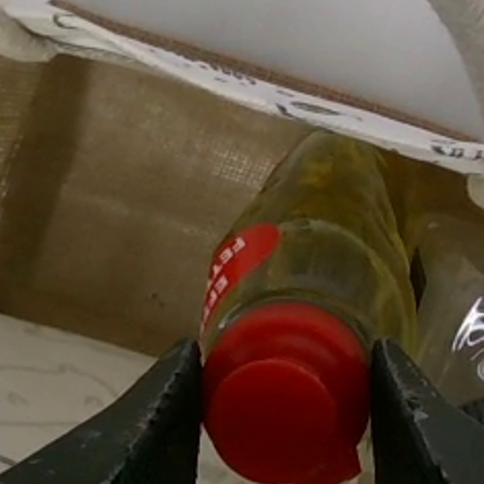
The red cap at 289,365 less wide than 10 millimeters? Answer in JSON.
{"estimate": false}
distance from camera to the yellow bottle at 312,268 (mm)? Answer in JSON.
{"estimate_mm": 155}
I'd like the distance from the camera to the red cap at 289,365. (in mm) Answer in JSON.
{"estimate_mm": 125}
